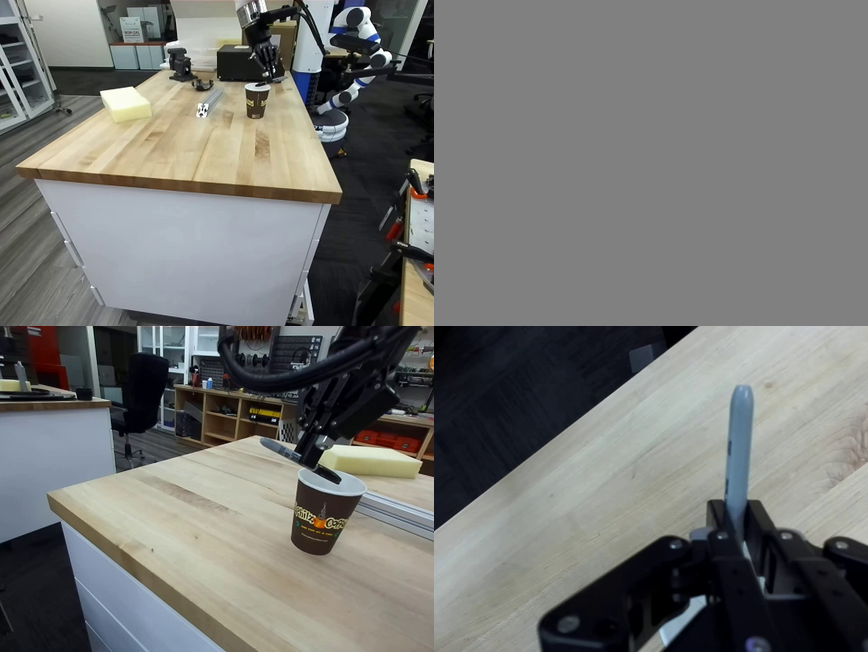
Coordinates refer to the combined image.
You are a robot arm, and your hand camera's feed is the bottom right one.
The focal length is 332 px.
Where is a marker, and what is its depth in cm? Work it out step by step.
Location: (739, 452)
Edge pixels: (726, 460), (749, 462)
Size in the image = sqrt((749 - 726)^2 + (462 - 460)^2) = 23 px
Real size ≈ 1.1 cm
Depth = focal length * real size / size in the image = 332 * 1.1 / 23 = 15.9 cm
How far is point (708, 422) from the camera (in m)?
0.306
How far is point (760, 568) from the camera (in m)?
0.141
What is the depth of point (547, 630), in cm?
8.0
